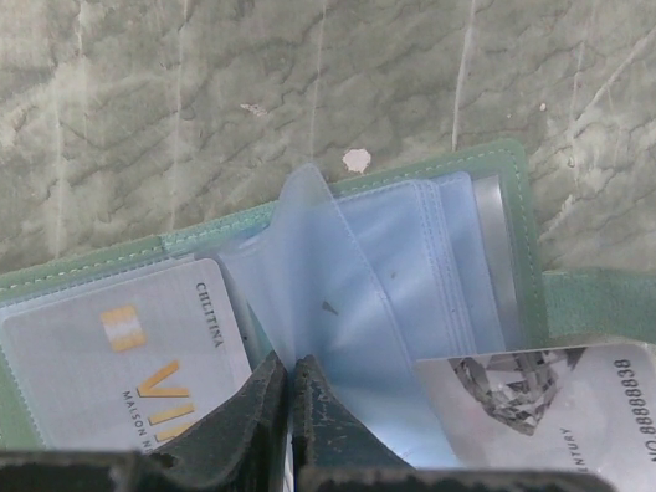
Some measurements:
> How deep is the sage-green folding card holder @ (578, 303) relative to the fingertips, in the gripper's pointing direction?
0.9 in
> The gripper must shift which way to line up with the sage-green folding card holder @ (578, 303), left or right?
Right
